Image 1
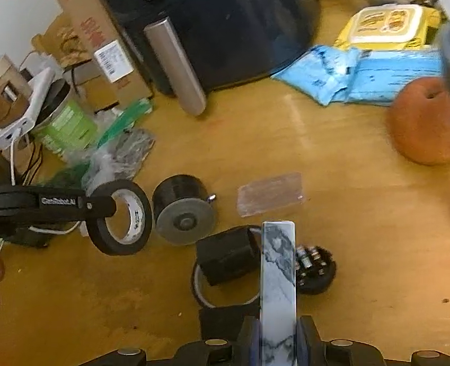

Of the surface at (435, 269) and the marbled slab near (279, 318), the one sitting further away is the surface at (435, 269).
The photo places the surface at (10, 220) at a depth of 23 cm.
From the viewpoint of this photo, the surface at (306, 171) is 39 cm away.
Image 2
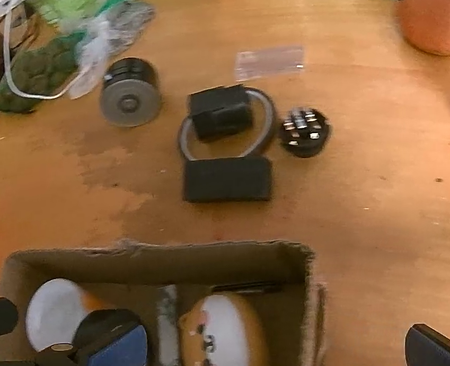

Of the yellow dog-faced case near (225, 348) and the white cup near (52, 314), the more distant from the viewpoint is the white cup.
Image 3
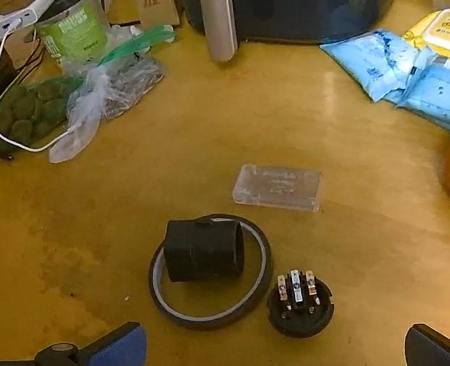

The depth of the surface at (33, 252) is 34 cm.
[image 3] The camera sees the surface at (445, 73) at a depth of 30 cm.
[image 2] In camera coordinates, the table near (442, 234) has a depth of 24 cm.
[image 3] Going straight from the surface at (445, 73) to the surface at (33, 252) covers 41 cm.
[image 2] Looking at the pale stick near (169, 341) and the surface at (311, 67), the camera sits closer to the pale stick near (169, 341).
